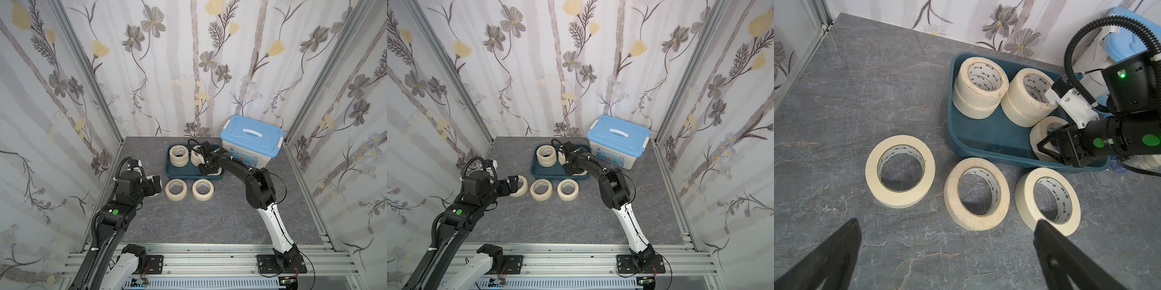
Operator: To grab the single roll at 1045,125, do I steer left or right?
Robot: right
Operator: camera to the single roll at 1045,125 distance pls
Robot: 0.410 m
